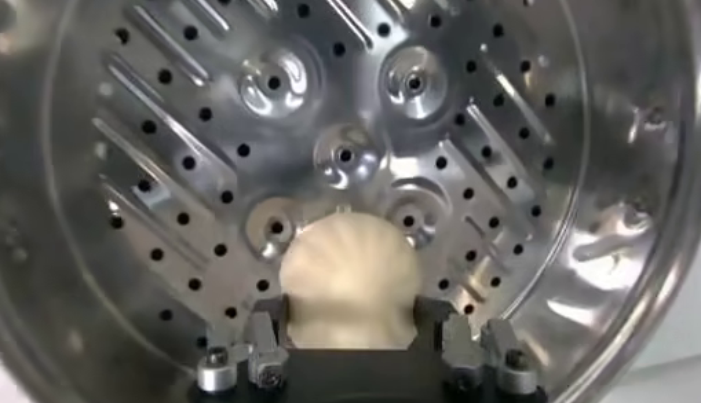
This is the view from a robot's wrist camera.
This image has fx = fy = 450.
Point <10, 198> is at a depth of 169 mm.
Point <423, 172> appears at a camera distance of 243 mm.
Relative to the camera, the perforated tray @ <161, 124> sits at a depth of 208 mm.
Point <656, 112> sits 216 mm from the camera.
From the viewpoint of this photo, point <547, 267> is 261 mm away.
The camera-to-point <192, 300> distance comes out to 229 mm.
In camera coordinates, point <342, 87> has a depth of 224 mm.
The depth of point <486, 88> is 241 mm.
